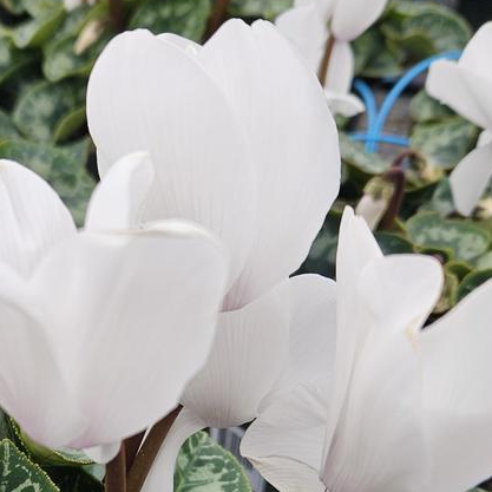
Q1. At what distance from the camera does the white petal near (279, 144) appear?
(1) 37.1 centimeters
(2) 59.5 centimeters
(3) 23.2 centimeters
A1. 3

